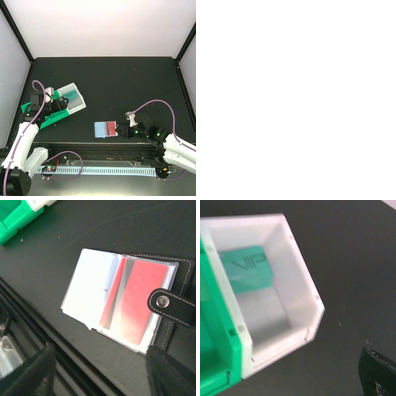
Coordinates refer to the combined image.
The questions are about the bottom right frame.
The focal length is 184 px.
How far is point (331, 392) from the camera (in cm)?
30.4
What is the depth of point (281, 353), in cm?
24.3
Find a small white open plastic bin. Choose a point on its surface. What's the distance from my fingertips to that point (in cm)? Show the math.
Where the fingertips would meet: at (276, 358), depth ≈ 9.6 cm
Small white open plastic bin: at (305, 286), depth ≈ 24.8 cm
Forward = object depth - fingertip depth = 24.8 - 9.6 = 15.2 cm
Right of the fingertips ≈ 3.9 cm
Down from the fingertips ≈ -4.5 cm
Total distance = √(forward² + right² + down²) = √(15.2² + 3.9² + (-4.5)²) = 16.3 cm
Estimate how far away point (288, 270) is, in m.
0.268
